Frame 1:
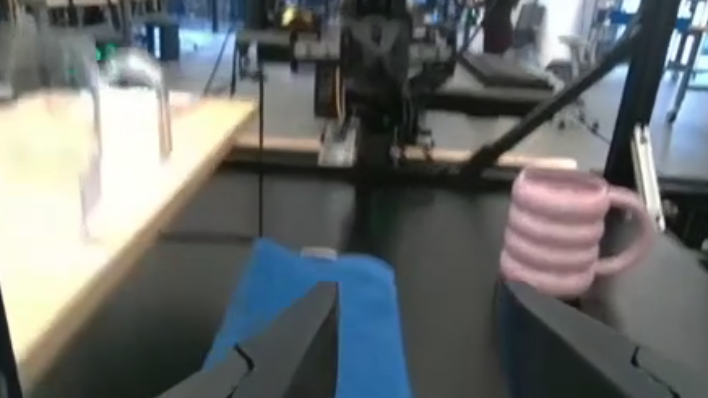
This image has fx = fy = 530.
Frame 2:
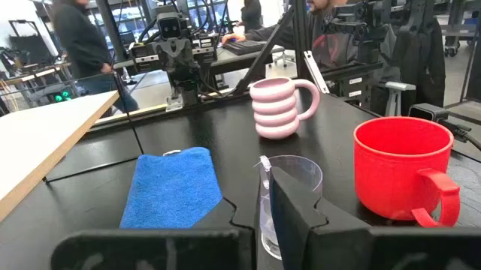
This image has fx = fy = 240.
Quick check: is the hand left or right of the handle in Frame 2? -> left
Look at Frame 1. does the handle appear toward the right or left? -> right
